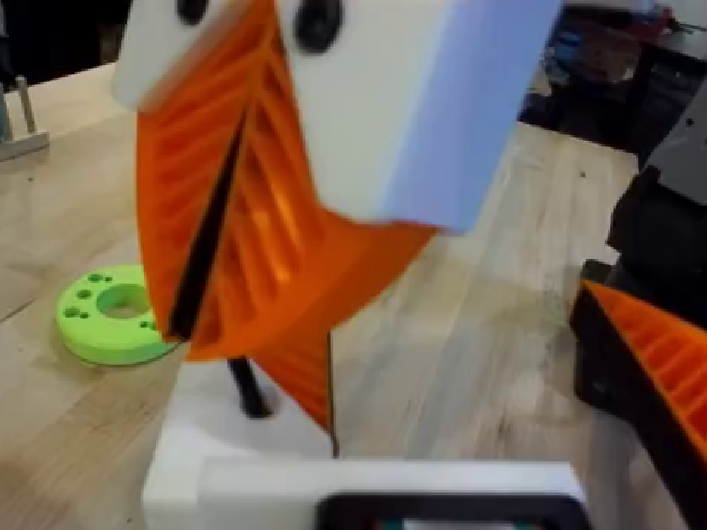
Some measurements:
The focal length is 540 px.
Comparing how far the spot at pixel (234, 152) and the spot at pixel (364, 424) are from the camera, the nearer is the spot at pixel (234, 152).
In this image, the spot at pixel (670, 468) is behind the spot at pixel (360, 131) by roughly 2.5 cm.
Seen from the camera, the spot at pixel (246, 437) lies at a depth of 9.8 cm.
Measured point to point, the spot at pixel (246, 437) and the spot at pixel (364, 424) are 26.0 cm apart.
